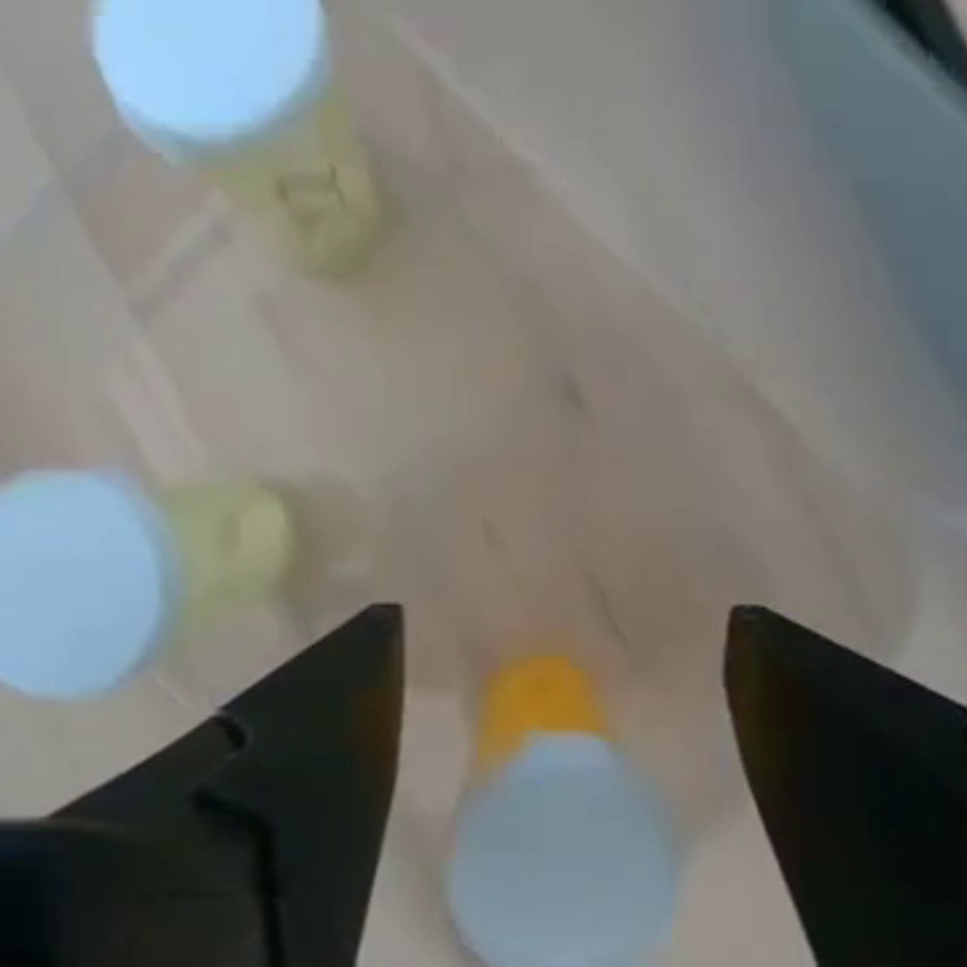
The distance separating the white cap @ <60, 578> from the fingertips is 2.6 inches.
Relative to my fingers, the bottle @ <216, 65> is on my left.
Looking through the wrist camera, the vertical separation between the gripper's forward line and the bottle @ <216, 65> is 2.6 inches up.
